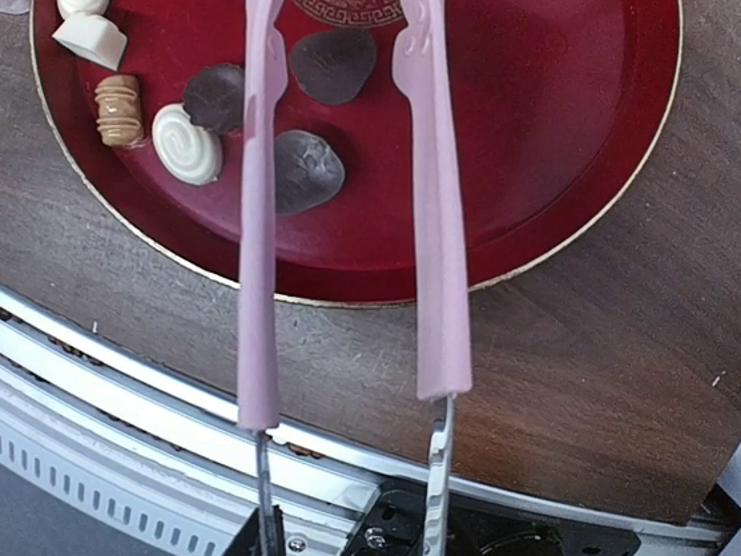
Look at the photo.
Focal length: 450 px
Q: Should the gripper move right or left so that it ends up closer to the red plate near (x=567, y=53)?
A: right
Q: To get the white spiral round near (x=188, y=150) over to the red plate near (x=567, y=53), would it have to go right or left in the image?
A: right
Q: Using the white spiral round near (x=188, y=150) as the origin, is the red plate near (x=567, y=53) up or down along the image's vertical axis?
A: up
